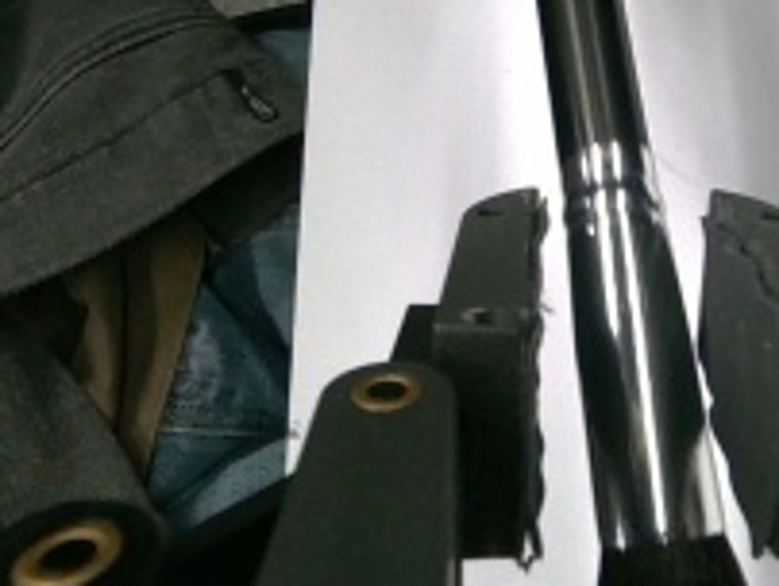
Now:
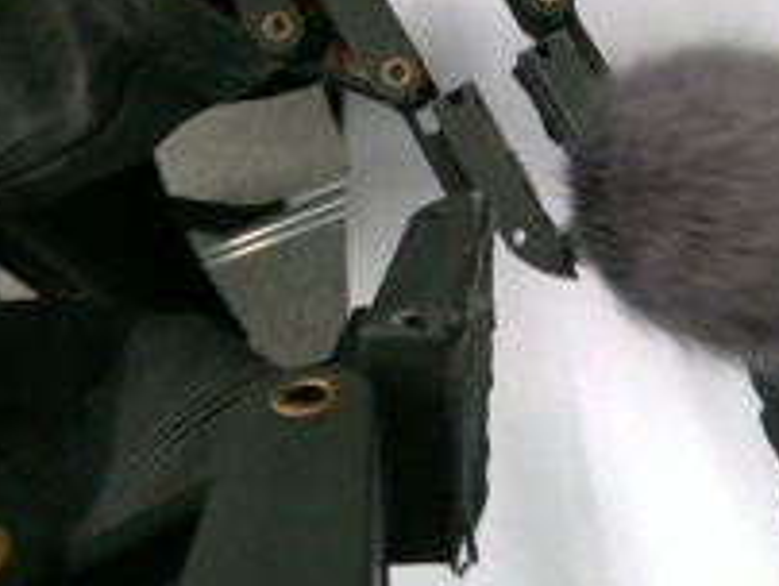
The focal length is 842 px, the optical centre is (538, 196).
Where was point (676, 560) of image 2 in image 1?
hidden
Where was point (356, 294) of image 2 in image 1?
out of view
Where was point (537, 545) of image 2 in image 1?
hidden
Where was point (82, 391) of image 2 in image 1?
out of view
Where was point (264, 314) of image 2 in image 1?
out of view
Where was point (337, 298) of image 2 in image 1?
out of view
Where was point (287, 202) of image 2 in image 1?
out of view
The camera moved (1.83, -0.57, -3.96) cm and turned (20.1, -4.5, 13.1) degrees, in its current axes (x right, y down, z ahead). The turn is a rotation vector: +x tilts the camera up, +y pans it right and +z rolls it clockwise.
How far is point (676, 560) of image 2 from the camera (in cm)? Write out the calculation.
In image 1: hidden, so can't triangulate
Depth by eye: about 20.4 cm
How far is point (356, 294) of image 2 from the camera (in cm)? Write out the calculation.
In image 1: out of view, so can't triangulate
Depth by eye: about 30.0 cm
